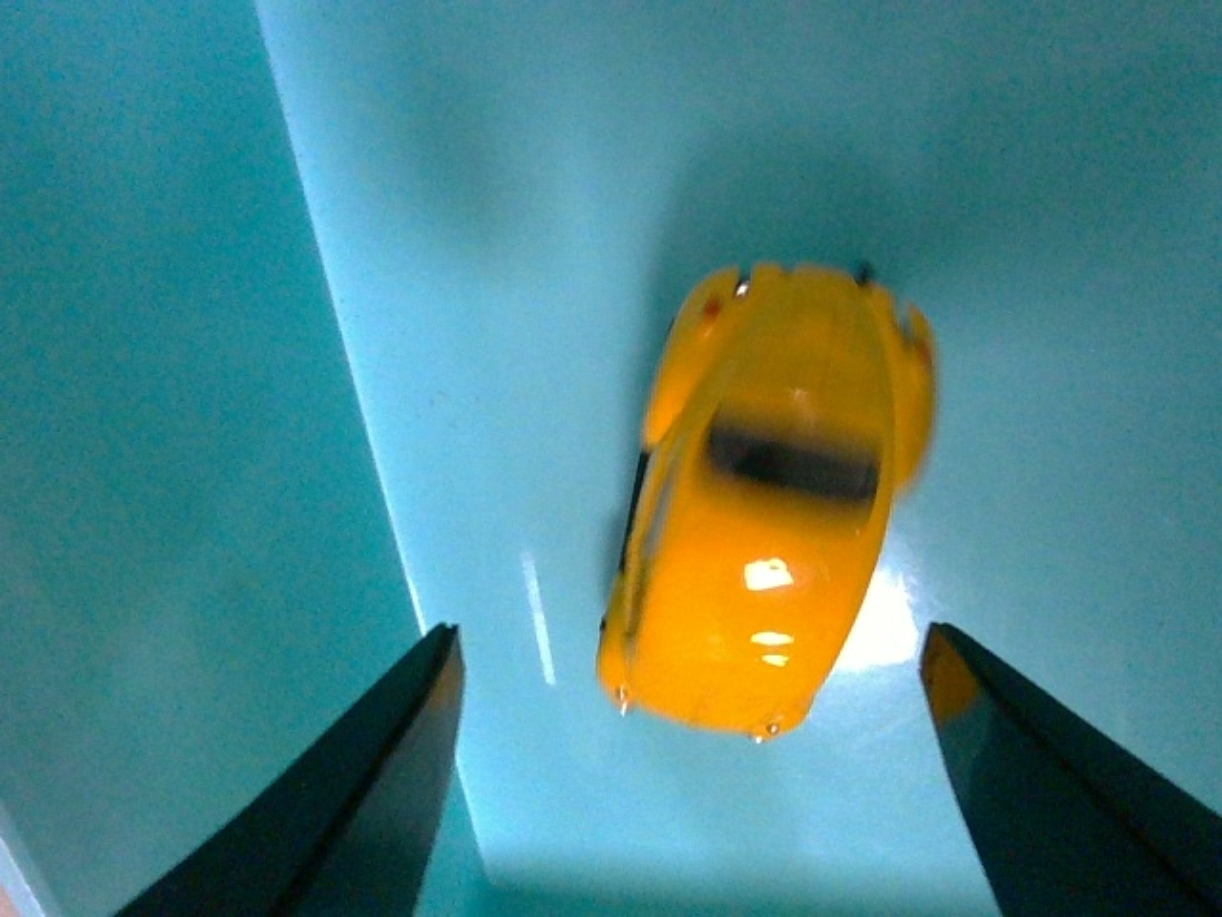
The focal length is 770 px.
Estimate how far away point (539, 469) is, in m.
0.168
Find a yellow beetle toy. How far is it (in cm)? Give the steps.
Pixel: (768, 501)
Opposite edges: (638, 472), (887, 526)
Apparent span = sqrt((887 - 638)^2 + (526 - 472)^2) = 255 px
Real span ≈ 4.0 cm
Depth = focal length * real span / apparent span = 770 * 4.0 / 255 = 12.1 cm
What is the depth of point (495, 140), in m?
0.145
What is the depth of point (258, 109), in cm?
14.2
